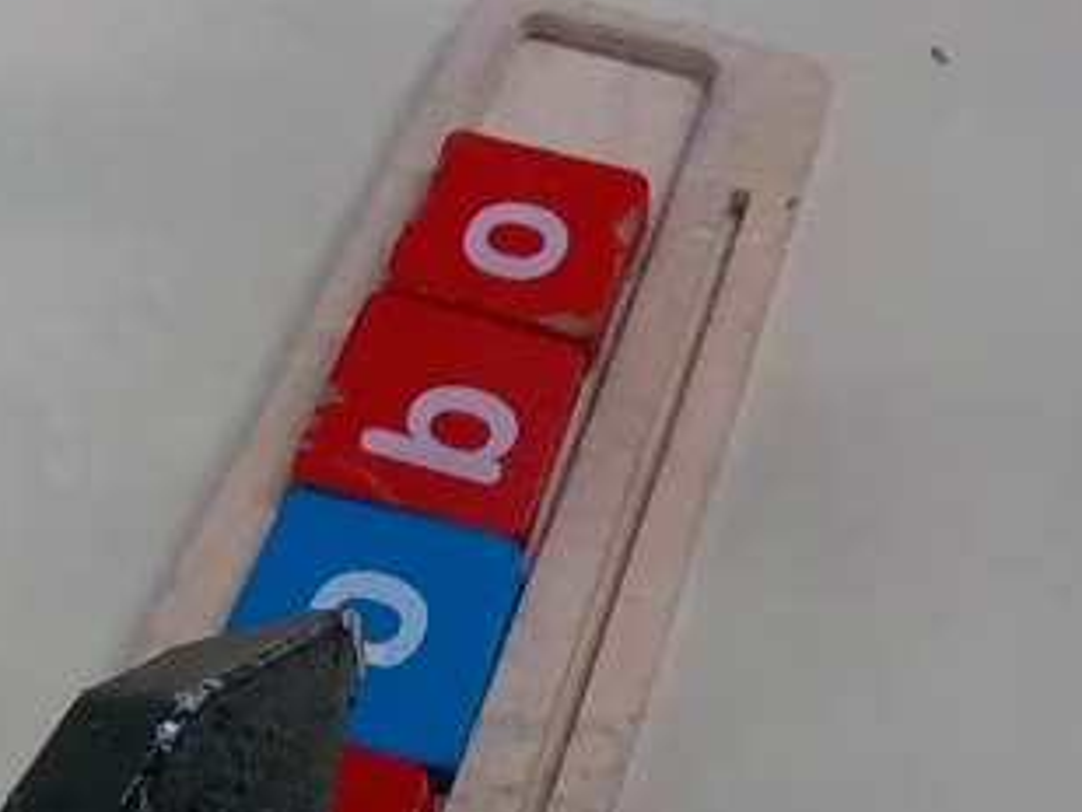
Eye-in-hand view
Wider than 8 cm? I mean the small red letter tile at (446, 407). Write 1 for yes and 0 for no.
0
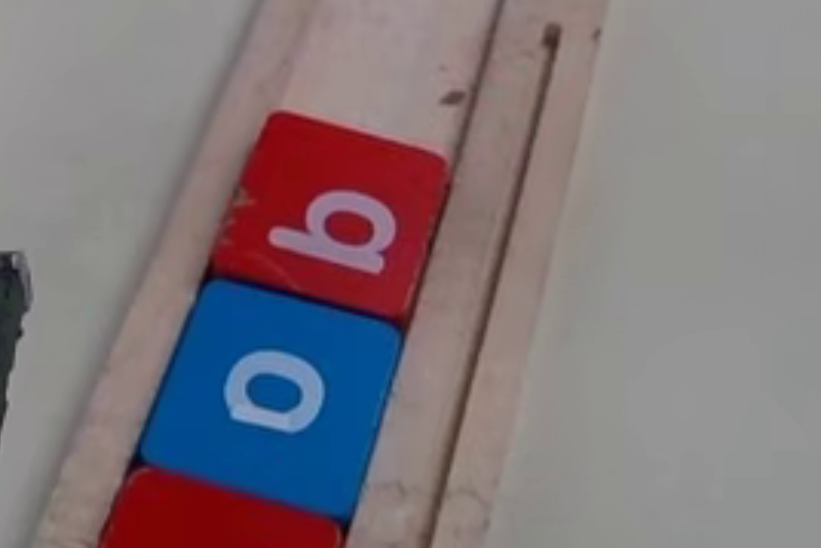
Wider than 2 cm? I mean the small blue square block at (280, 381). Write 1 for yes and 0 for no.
1
